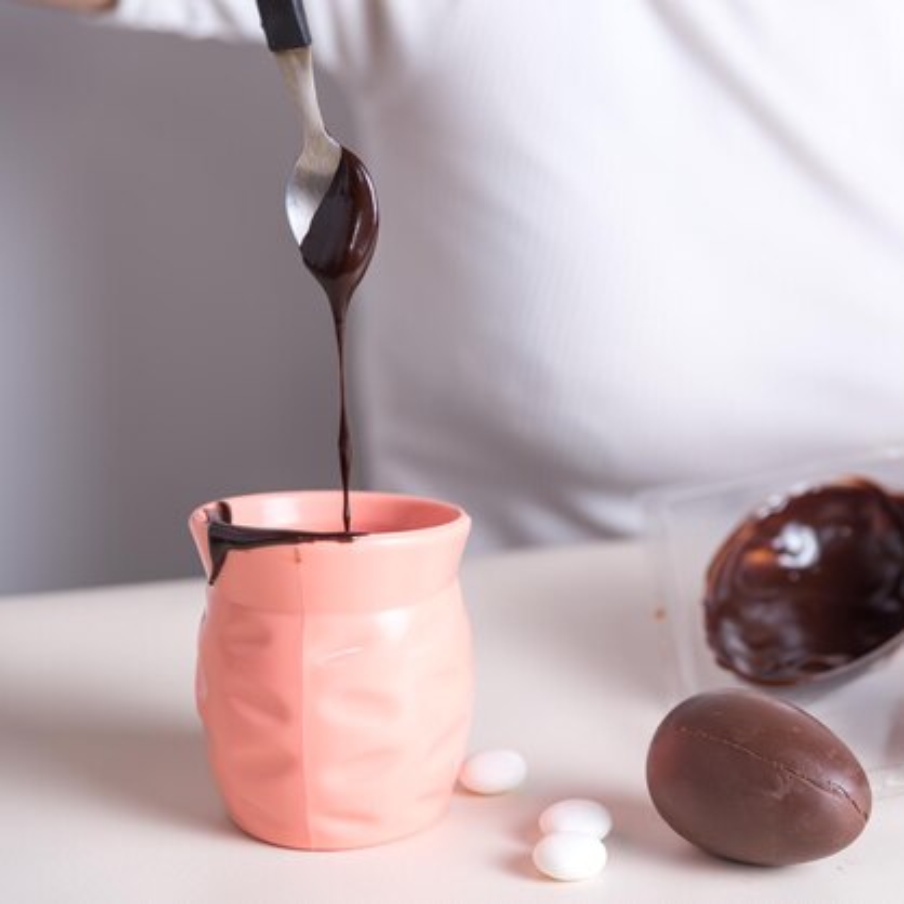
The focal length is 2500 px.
grip width for the pink ceramic pitcher at (338, 669):
77 mm
range the pink ceramic pitcher at (338, 669) to the second chocolate egg half at (822, 582):
215 mm
range to the second chocolate egg half at (822, 582):
858 mm
